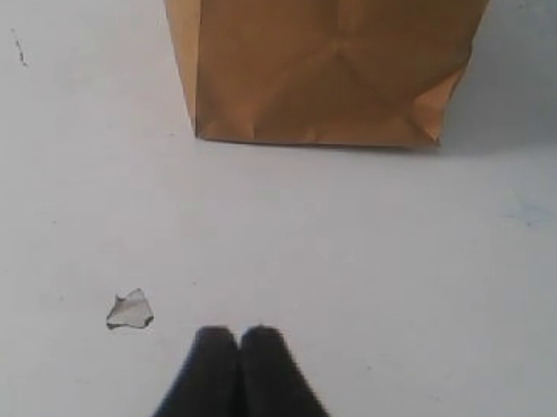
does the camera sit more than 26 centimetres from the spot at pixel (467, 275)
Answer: Yes.
